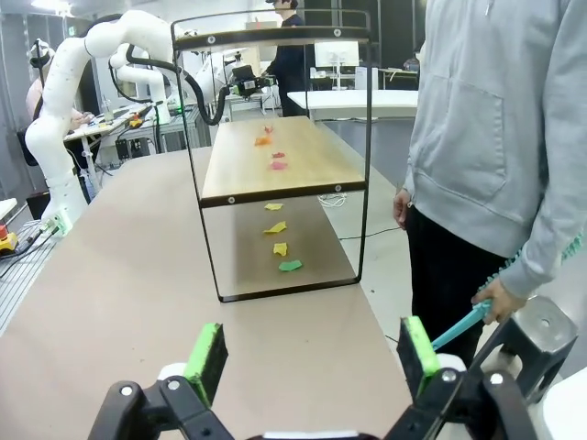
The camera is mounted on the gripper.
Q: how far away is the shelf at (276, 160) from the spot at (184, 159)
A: 25.2 inches
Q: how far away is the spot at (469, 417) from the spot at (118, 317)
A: 18.8 inches
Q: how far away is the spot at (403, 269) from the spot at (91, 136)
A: 92.9 inches
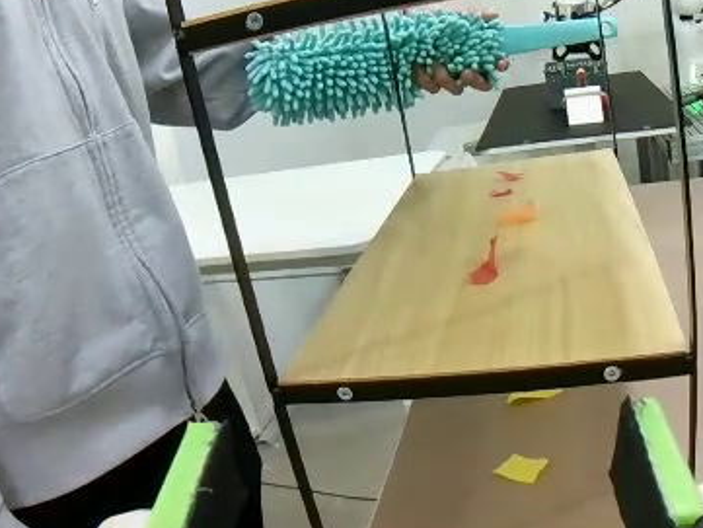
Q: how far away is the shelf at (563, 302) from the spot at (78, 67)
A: 16.0 inches
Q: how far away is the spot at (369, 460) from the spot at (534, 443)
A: 60.8 inches
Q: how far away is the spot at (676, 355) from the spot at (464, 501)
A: 8.7 inches
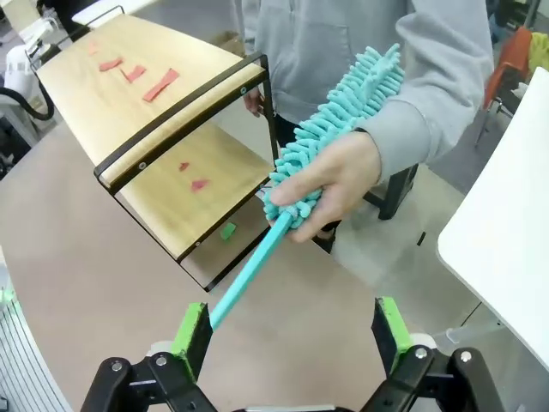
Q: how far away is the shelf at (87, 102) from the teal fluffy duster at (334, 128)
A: 12.0 inches
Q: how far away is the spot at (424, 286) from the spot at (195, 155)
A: 51.3 inches
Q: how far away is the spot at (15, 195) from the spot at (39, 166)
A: 4.7 inches
